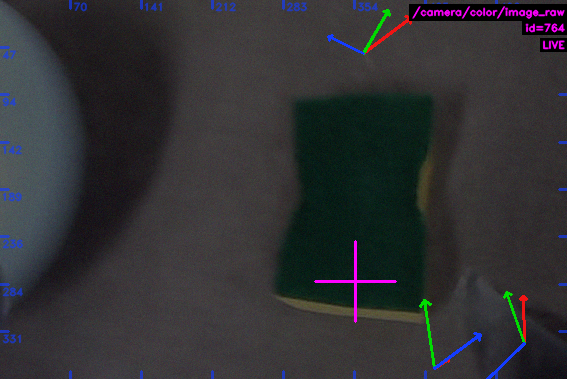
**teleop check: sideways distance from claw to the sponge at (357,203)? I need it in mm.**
55 mm right

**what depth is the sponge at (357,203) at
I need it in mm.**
about 297 mm

